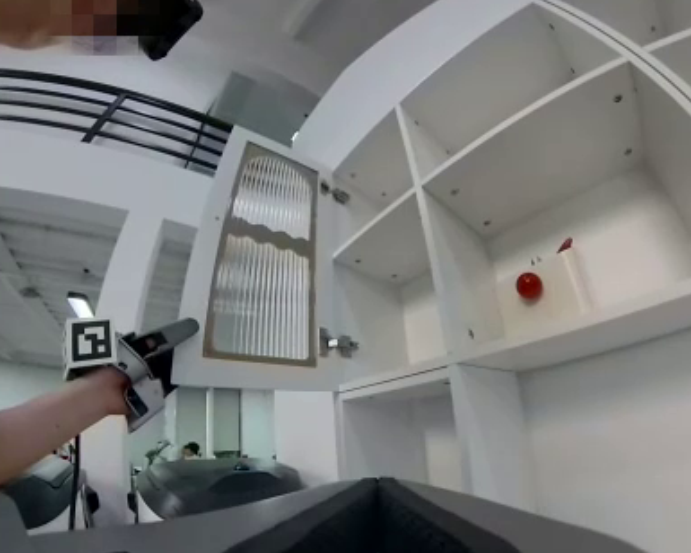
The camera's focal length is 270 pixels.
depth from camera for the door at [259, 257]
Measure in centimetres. about 56.2 centimetres
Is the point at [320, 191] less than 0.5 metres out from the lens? nope
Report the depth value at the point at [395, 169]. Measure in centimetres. about 82.0 centimetres
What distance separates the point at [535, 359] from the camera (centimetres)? about 33.3 centimetres
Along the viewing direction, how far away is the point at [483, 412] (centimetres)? about 30.8 centimetres
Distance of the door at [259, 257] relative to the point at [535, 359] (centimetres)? about 53.7 centimetres
